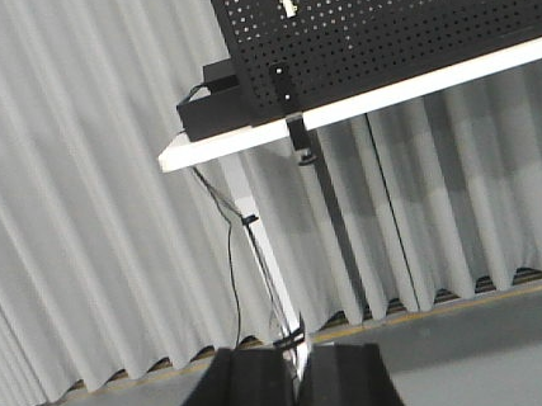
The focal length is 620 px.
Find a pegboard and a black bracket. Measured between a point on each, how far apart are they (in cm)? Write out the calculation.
Pegboard: at (345, 41), depth ≈ 104.4 cm
Black bracket: at (278, 70), depth ≈ 106.2 cm
Offset across the image ≈ 12.1 cm
Depth offset = 106.2 − 104.4 = 1.8 cm
Distance = √(offset across the image² + depth offset²) = √(12.1² + 1.8²) = 12.2 cm
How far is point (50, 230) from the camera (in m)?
1.985
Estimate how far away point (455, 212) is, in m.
1.886
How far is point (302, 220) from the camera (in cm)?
192.8
